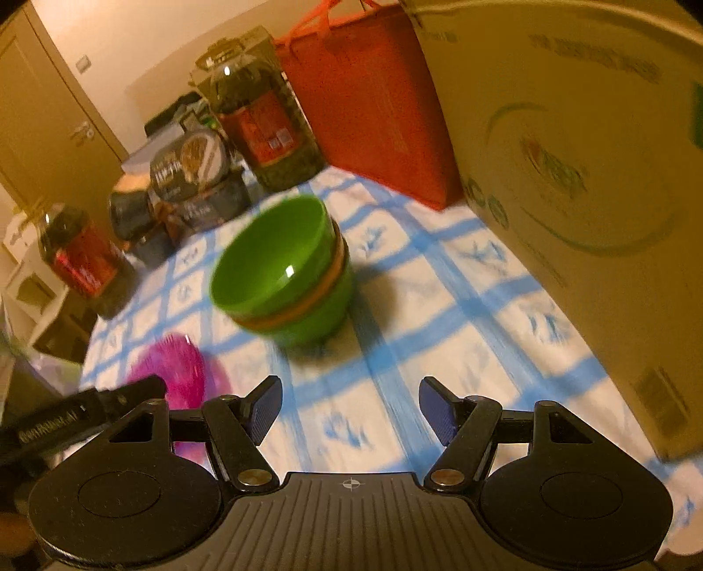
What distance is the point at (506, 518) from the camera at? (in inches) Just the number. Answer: 1.7
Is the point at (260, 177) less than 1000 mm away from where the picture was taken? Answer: Yes.
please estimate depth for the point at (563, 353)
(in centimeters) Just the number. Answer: 25.3
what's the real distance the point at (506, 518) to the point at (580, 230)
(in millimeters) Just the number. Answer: 222
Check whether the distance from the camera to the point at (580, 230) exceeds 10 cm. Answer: Yes.
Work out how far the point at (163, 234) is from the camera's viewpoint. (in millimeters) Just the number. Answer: 649
